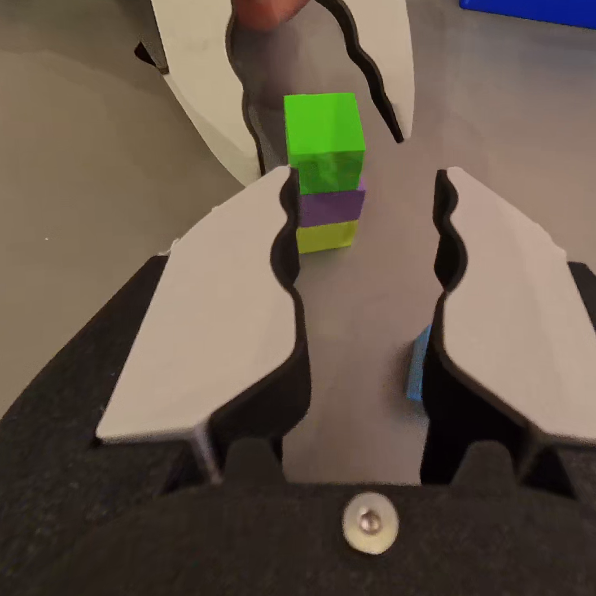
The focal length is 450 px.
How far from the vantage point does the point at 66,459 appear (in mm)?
69

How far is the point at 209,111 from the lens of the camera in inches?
6.35

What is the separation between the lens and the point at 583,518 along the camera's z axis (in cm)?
5.2

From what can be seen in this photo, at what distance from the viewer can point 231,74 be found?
6.19 inches

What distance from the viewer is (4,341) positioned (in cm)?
20.2

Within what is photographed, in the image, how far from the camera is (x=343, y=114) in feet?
0.478

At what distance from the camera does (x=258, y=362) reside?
0.249 feet

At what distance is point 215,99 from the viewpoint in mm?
160

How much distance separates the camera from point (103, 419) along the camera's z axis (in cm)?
7.2
